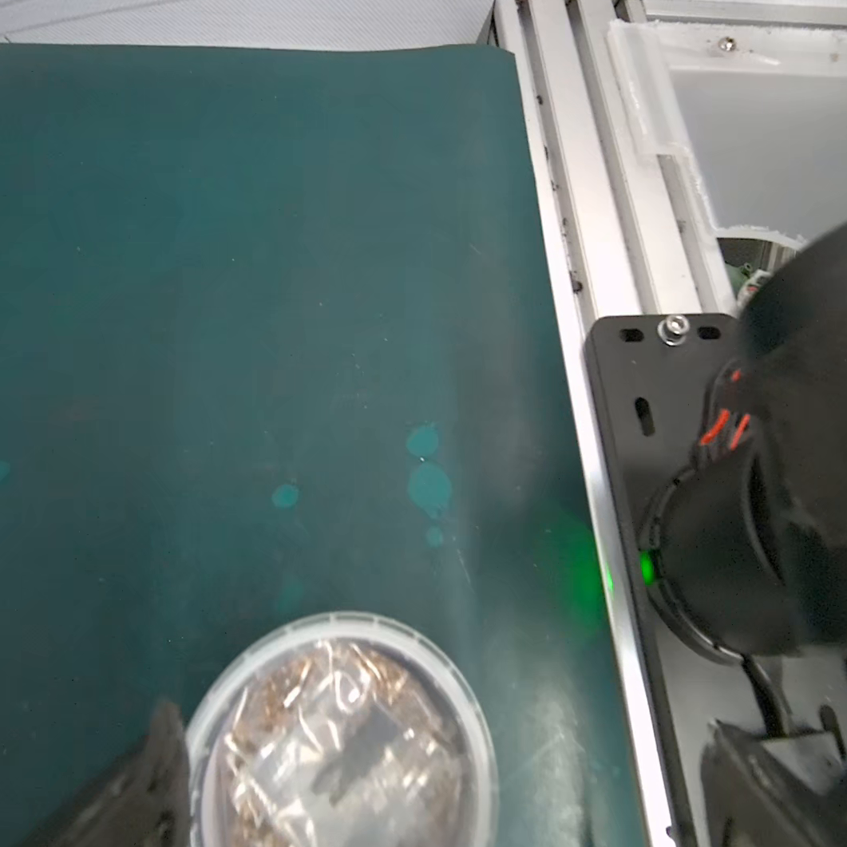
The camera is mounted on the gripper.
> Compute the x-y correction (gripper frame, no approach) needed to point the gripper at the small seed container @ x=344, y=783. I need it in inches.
Move 0.9 inches to the left and 1.0 inches down.
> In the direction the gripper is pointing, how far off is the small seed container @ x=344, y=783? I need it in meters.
0.011 meters from the fingertips.
